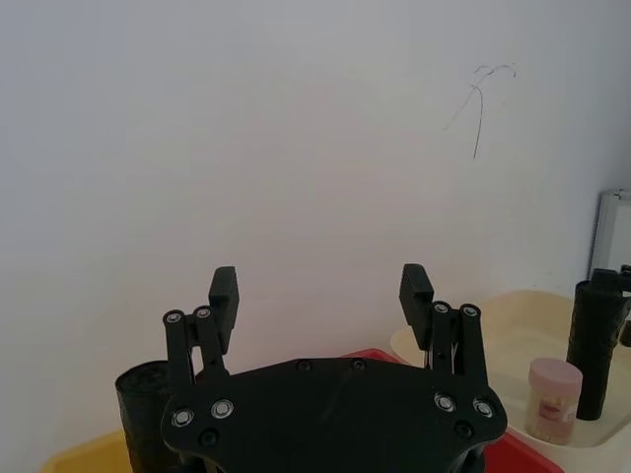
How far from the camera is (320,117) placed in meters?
0.48

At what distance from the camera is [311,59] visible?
0.46m

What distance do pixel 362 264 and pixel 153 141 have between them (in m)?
0.31

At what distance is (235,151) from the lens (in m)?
0.43

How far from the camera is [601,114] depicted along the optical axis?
30.58 inches

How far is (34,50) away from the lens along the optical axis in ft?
1.09

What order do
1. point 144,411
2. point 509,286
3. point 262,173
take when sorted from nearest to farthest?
1. point 144,411
2. point 262,173
3. point 509,286

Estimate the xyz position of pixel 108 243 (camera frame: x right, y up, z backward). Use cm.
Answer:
(-20.8, -0.3, -38.8)

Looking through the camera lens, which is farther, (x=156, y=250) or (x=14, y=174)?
(x=156, y=250)

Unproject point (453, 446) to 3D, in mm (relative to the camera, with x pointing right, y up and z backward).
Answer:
(33, -50, -94)

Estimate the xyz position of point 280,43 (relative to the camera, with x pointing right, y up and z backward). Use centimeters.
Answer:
(-4.0, 22.4, -43.9)

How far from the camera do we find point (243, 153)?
1.440ft

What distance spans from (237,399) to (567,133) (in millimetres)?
840

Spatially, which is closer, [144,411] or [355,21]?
[144,411]

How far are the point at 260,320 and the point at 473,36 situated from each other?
51.9cm

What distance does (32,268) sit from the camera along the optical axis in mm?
360

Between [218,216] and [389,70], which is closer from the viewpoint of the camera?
[218,216]

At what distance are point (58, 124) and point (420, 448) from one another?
1.304ft

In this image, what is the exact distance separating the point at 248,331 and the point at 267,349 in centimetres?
3.8

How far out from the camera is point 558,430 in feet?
1.31

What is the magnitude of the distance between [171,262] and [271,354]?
0.582 feet

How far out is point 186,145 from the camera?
40.8 cm

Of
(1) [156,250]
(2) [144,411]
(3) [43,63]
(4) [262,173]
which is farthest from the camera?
(4) [262,173]
